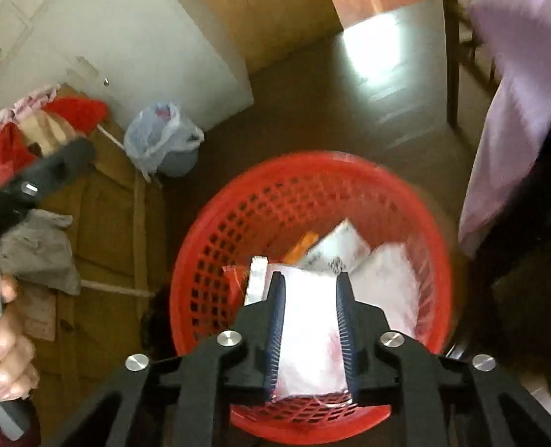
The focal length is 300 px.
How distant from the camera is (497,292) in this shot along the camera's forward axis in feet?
1.88

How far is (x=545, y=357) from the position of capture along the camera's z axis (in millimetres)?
450

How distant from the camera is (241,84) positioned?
1086 mm

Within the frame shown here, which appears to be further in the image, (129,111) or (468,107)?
(129,111)

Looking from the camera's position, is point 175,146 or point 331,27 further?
point 331,27

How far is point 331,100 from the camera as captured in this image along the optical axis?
3.336 feet

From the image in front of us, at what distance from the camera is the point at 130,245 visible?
0.88 meters

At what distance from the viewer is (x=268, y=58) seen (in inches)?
52.32

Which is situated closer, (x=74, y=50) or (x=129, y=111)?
(x=74, y=50)

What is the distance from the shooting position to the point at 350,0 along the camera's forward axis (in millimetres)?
1474

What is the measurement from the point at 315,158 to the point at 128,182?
3.044 feet

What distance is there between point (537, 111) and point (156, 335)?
0.84 metres

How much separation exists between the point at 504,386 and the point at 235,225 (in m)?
0.23

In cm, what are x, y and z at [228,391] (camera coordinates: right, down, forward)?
(-1.4, 4.5, 7.2)

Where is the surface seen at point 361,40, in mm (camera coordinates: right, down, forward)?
(355, -795, 1106)

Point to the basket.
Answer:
(230, 245)

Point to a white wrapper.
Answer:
(308, 338)

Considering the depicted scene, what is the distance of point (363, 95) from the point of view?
0.96 meters

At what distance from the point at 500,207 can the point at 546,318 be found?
2.060ft
